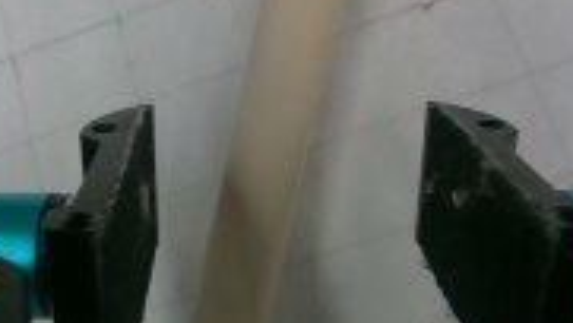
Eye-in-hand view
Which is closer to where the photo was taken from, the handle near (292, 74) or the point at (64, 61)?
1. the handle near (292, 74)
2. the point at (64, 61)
1. the handle near (292, 74)
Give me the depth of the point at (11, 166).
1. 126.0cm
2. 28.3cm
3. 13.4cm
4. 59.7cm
3. 13.4cm
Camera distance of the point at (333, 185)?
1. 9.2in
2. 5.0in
2. 5.0in
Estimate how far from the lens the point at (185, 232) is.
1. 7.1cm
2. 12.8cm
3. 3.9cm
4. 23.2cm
2. 12.8cm
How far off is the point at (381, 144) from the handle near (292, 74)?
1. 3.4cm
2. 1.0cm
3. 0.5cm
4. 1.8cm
1. 3.4cm
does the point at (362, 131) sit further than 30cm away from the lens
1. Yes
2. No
2. No
